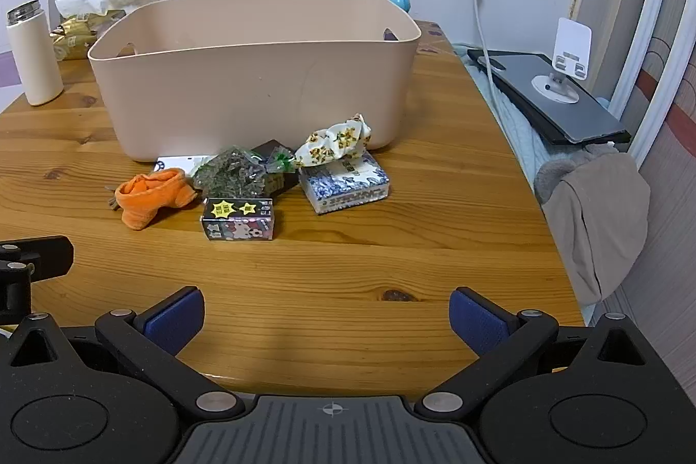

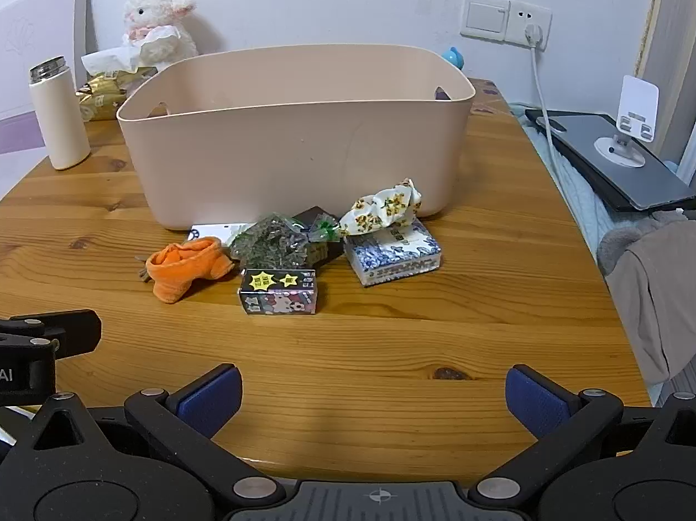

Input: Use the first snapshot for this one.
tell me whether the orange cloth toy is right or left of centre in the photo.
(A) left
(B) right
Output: A
